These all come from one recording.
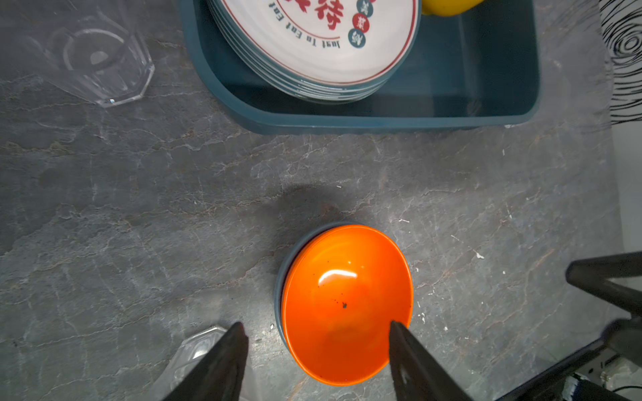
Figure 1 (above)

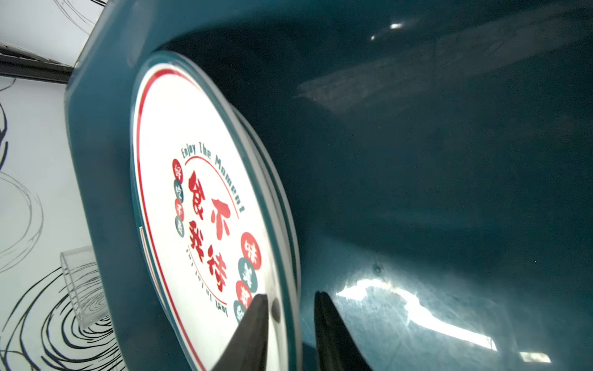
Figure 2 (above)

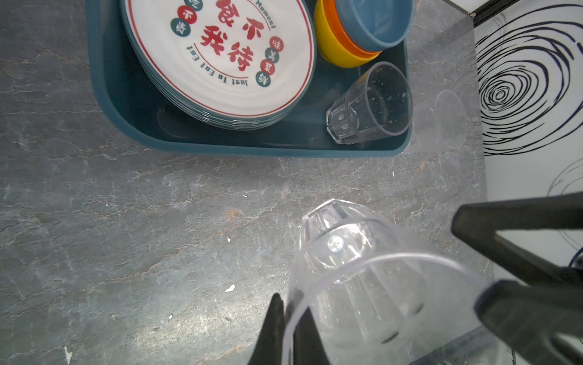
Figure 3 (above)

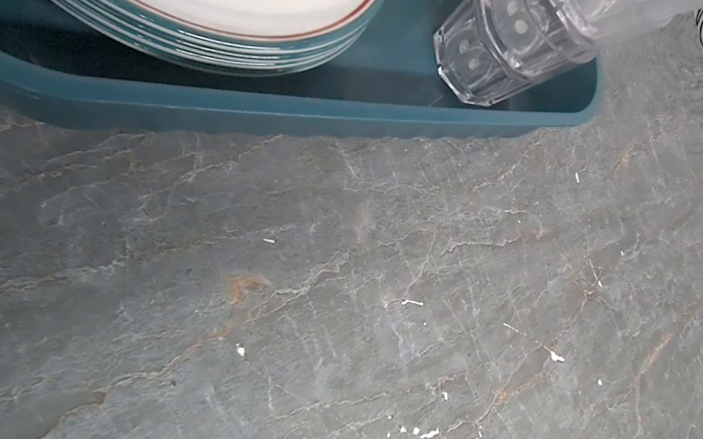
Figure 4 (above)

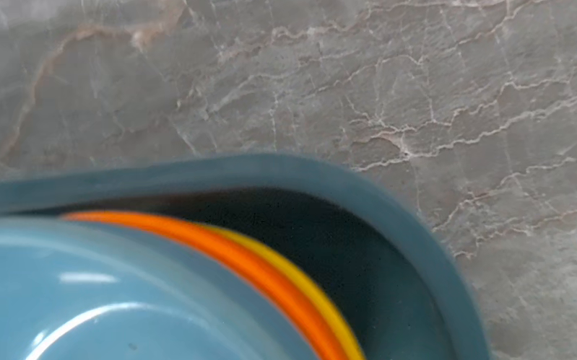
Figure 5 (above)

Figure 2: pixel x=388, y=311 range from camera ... 108 mm
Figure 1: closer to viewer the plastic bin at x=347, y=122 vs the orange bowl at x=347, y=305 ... the plastic bin
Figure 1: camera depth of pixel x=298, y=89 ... 187 mm
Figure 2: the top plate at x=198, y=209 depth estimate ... 148 mm
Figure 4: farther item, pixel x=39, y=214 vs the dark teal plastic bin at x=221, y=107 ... pixel x=39, y=214
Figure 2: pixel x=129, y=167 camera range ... 211 mm
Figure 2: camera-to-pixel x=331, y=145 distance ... 111 mm
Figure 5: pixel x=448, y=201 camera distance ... 168 mm
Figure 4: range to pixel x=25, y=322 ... 217 mm
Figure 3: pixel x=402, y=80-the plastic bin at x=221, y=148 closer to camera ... the plastic bin at x=221, y=148
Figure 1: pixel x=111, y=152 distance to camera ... 174 mm
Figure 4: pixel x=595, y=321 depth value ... 366 mm
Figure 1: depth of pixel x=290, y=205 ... 221 mm
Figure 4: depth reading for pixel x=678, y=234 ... 456 mm
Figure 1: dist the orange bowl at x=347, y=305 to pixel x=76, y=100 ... 275 mm
